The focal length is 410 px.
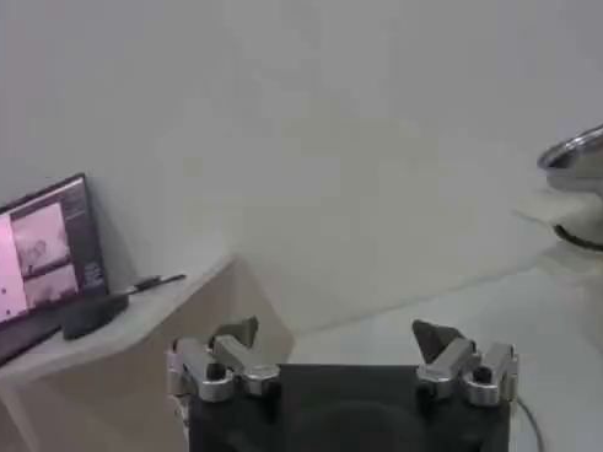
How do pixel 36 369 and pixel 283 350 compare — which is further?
pixel 283 350

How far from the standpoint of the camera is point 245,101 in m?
0.732

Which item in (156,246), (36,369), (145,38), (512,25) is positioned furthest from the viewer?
(156,246)

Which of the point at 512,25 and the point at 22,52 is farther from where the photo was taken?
the point at 22,52

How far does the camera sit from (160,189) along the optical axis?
0.805 metres

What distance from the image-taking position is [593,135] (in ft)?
1.490

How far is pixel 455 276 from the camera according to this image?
28.08 inches

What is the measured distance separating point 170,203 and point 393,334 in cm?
48.9

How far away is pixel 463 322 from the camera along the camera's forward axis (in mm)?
602

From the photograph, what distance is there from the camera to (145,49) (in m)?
0.754

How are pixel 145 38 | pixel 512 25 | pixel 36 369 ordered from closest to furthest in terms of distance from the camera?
pixel 36 369 → pixel 512 25 → pixel 145 38

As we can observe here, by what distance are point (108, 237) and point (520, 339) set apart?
77.1 cm

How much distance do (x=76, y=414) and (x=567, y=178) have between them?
43.34 inches

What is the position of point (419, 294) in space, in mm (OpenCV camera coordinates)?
(217, 125, 734)

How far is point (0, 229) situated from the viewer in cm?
87.5

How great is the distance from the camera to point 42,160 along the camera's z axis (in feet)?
2.788

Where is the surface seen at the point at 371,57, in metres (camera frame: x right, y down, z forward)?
(0.117, -0.281, 0.668)

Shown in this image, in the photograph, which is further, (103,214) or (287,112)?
(103,214)

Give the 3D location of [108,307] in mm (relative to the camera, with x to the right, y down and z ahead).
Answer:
(-273, 116, 585)

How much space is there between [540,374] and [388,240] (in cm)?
34.0

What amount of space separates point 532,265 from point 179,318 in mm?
684

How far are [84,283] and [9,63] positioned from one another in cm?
46.0

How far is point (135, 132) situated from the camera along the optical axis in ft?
2.596
